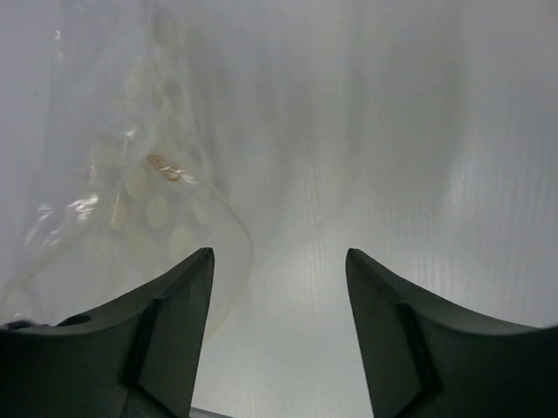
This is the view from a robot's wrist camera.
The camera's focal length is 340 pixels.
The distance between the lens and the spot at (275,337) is 30.6 cm.
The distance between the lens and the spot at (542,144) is 20.5 cm.
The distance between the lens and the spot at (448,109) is 21.9 cm.
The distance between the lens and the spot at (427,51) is 21.7 cm.
